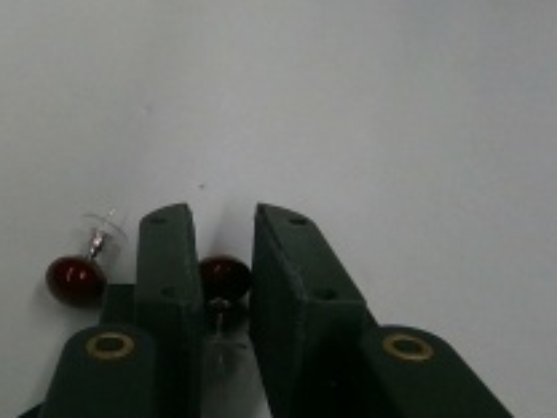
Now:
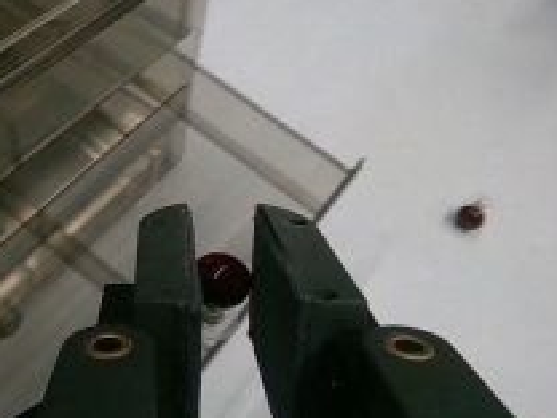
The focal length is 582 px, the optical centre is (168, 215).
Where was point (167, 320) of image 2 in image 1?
on the gripper
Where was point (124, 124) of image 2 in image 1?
out of view
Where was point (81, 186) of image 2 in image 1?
out of view
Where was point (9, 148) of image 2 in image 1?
out of view
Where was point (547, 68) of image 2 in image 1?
out of view
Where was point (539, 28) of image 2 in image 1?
out of view
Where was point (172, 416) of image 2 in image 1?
on the gripper
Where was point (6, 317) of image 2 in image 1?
out of view
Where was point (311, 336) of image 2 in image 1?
on the gripper
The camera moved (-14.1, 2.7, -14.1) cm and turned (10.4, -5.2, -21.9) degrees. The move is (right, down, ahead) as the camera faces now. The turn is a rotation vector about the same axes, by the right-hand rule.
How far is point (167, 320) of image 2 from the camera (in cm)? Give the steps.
Match in image 1: it moves with the camera, so can't triangulate
Depth ≈ 7.7 cm
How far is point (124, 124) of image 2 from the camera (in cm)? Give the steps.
Match in image 1: out of view, so can't triangulate
Depth ≈ 19.2 cm
